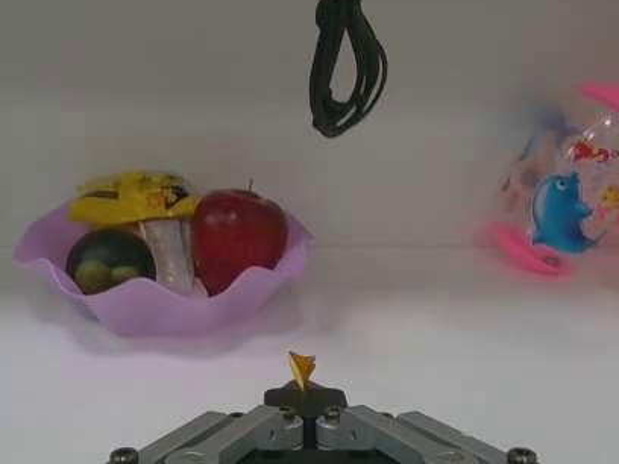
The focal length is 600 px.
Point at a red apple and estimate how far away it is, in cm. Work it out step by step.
Position in the image: (240, 228)
Edges: (195, 243), (286, 238)
Span in the image = sqrt((286 - 195)^2 + (243 - 238)^2) = 91 px
Physical span: about 6.9 cm
Depth = focal length * physical span / span in the image = 600 * 6.9 / 91 = 45.5 cm
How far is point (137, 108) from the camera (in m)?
0.515
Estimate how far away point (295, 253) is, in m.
0.433
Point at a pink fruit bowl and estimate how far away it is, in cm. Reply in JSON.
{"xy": [138, 307], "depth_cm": 38.5}
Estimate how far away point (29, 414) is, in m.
0.331
